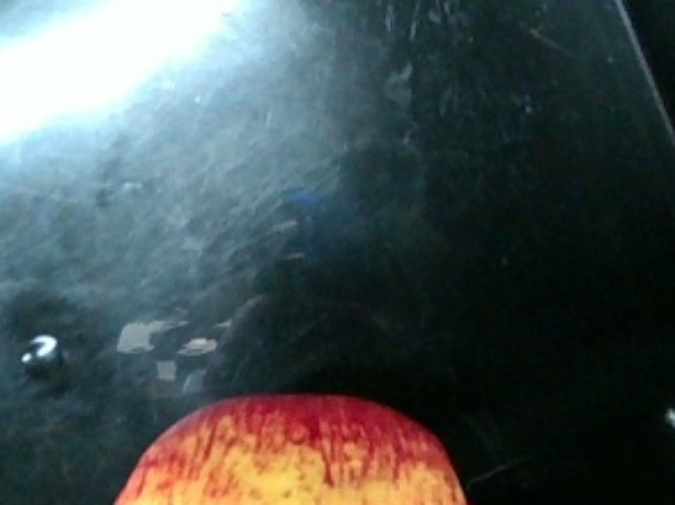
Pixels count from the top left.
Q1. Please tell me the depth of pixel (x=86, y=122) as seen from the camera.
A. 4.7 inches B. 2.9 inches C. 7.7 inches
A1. C

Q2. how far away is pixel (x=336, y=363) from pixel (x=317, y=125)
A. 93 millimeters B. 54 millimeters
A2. B

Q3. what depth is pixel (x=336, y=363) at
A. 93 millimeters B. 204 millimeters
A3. B

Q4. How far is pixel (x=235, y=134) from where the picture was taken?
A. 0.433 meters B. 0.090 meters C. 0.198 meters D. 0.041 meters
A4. C

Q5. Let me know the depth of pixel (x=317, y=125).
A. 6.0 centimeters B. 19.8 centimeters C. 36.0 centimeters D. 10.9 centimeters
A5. B

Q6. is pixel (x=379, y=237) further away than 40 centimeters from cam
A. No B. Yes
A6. A

